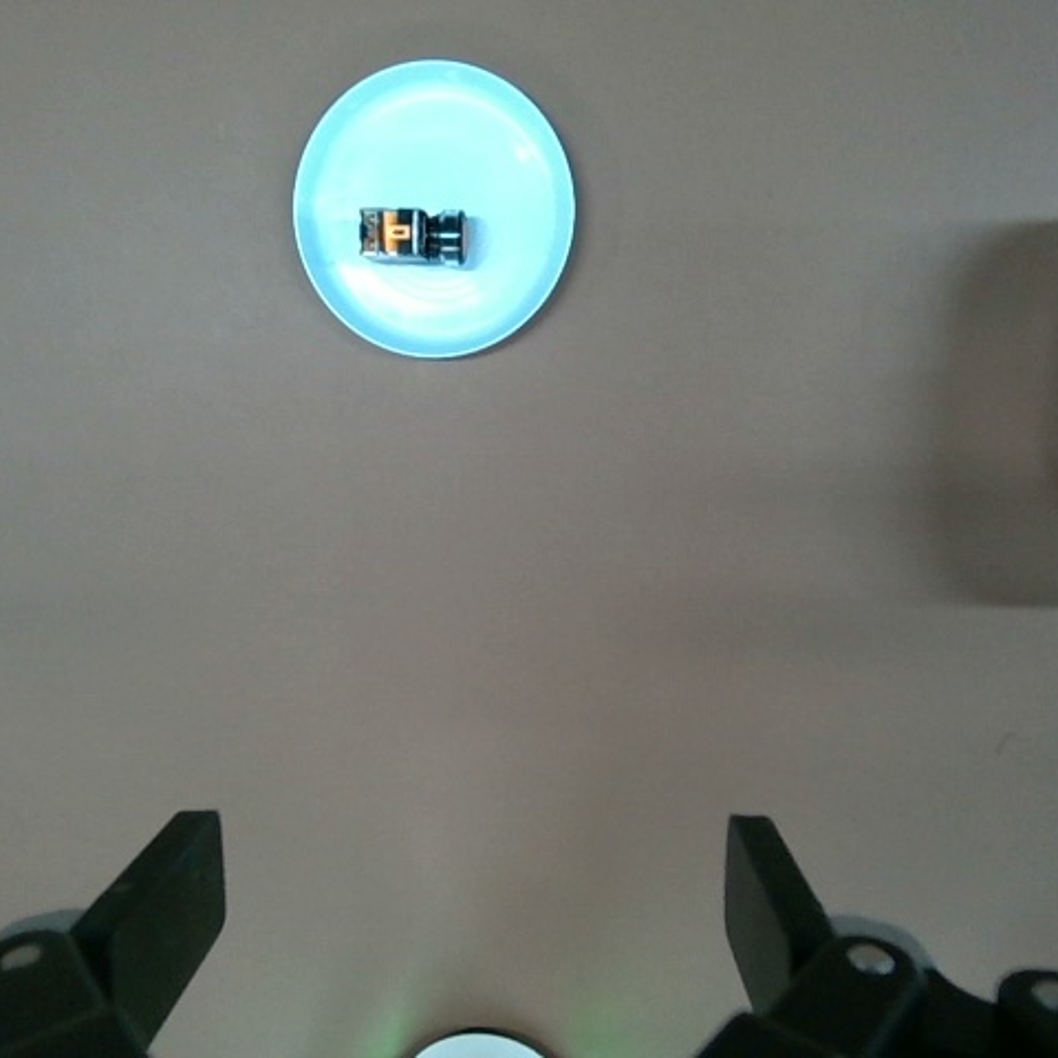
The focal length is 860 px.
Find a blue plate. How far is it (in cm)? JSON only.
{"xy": [430, 133], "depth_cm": 55.7}
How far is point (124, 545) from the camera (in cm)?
63.2
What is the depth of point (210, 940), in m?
0.145
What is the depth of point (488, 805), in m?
0.652
